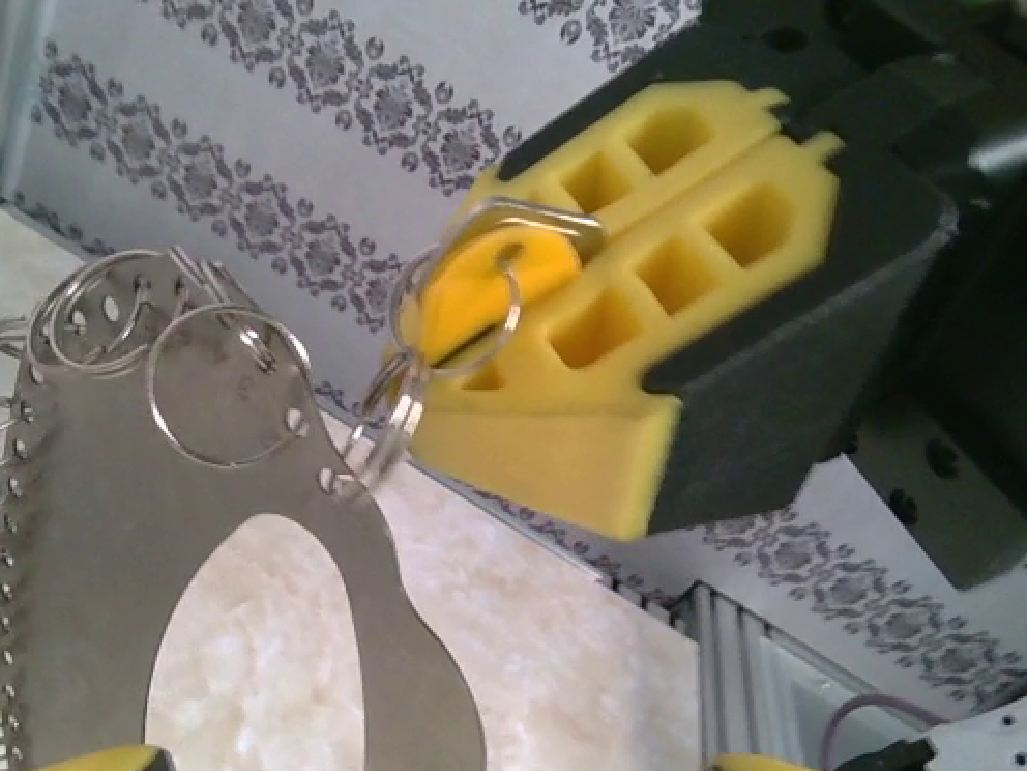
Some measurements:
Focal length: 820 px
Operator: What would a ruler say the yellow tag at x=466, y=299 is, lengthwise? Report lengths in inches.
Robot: 0.9
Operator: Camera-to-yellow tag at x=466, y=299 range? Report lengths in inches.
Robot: 4.1
